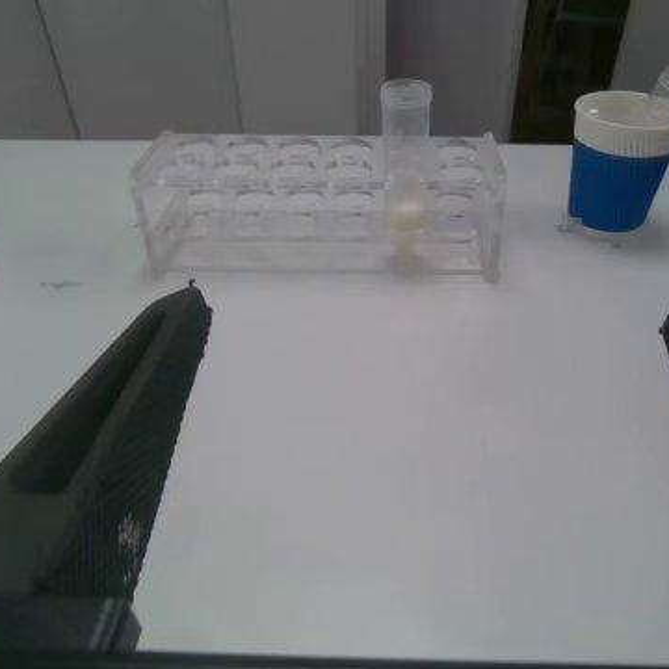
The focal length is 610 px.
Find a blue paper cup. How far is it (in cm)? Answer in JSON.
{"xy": [610, 127], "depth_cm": 39.8}
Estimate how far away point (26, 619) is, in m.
0.06
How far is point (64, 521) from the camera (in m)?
0.07
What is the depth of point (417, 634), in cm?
23.1
